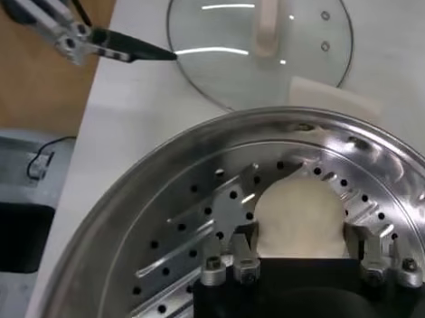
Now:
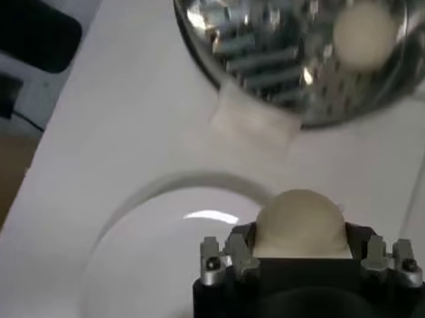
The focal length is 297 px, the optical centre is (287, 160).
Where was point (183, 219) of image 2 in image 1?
out of view
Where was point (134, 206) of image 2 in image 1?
out of view
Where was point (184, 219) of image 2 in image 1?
out of view
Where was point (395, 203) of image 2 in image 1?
out of view
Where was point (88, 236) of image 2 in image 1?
out of view
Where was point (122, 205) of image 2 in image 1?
out of view
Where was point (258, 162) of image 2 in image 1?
out of view
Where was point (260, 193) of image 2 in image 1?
out of view
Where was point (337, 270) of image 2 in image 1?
on the gripper
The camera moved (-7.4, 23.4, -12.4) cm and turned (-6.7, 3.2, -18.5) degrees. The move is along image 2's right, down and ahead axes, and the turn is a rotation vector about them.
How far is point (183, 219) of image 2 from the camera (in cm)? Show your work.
Same point in image 1: out of view, so can't triangulate
Estimated depth ≈ 46.2 cm
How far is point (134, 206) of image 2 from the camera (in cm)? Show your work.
Same point in image 1: out of view, so can't triangulate
Estimated depth ≈ 45.0 cm
